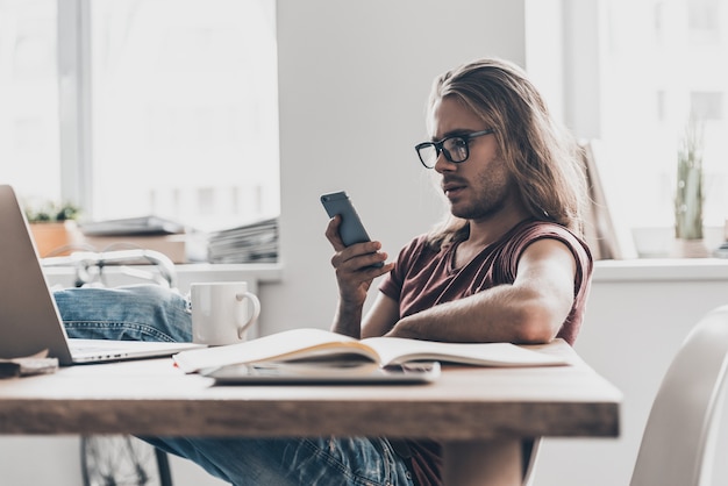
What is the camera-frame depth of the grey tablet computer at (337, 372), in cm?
78.8
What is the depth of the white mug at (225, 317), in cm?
121.7
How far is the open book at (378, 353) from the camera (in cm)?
88.8
